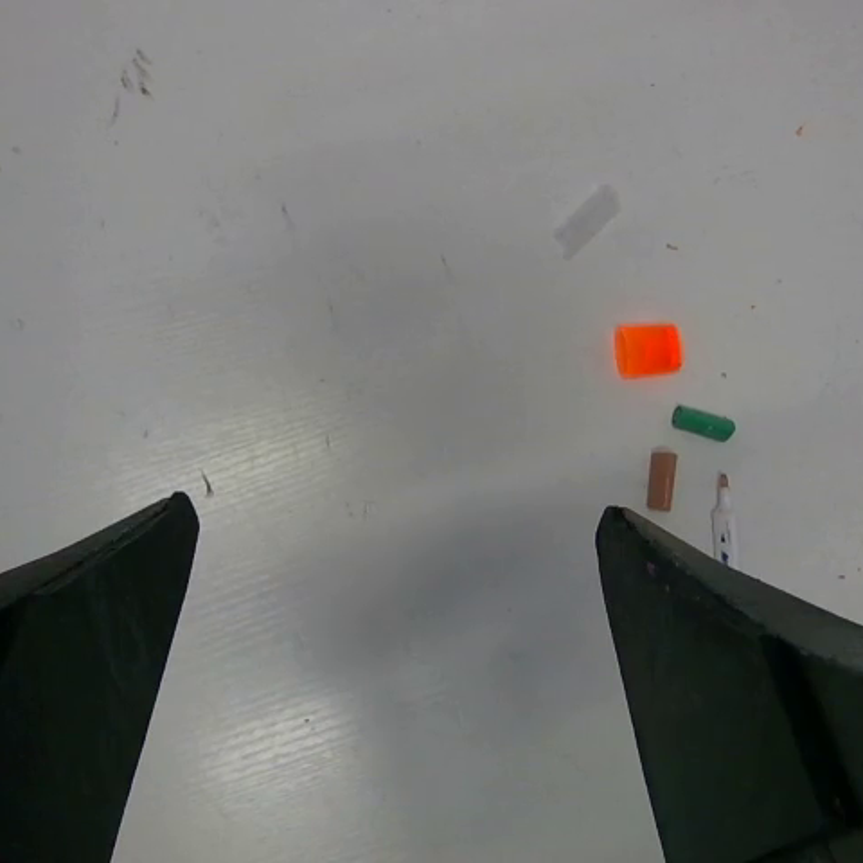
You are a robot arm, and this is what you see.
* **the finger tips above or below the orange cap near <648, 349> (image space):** Below.
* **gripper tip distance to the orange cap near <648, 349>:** 267 mm.
